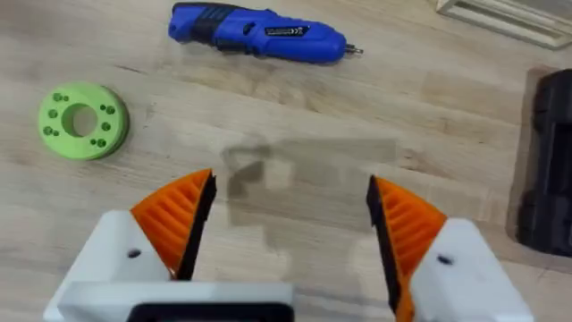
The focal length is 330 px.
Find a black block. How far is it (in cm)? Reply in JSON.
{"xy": [545, 170], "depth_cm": 41.6}
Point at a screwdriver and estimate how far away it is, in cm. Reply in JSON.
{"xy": [259, 33], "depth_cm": 37.3}
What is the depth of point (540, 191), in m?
0.416
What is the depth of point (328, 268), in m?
0.418
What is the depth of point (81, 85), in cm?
36.8
